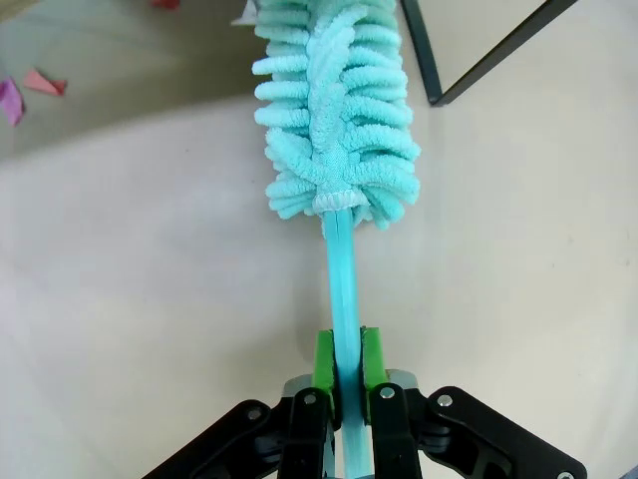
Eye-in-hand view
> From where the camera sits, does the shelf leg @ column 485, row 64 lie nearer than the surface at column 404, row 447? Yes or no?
no
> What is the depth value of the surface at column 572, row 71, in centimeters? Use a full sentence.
The z-distance from the camera to the surface at column 572, row 71 is 23.3 cm.
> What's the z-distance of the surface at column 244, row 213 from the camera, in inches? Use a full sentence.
The camera sees the surface at column 244, row 213 at a depth of 8.3 in.
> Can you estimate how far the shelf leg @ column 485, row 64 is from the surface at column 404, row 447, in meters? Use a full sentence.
As the crow flies, the surface at column 404, row 447 to the shelf leg @ column 485, row 64 is 0.161 m.
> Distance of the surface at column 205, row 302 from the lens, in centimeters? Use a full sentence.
Along the camera's viewing axis, the surface at column 205, row 302 is 21.0 cm out.
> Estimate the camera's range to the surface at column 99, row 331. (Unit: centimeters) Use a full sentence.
The surface at column 99, row 331 appears at a camera distance of 20.4 cm.
